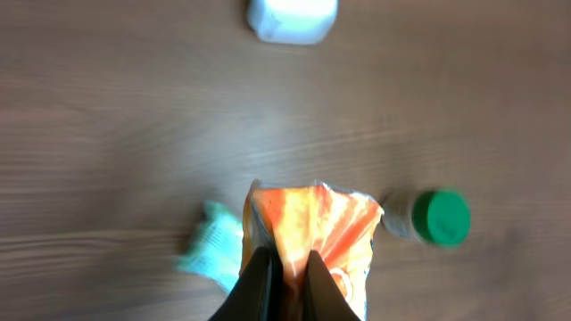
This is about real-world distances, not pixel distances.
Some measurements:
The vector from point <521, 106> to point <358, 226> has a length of 56.6cm.
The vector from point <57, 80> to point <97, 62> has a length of 4.0cm.
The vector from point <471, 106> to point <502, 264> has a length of 25.8cm.
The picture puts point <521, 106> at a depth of 49.9cm.
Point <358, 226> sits 10.1cm from the camera.
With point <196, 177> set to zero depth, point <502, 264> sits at 14.3cm.
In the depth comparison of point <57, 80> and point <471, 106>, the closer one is point <57, 80>.
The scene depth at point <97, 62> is 29.2cm.
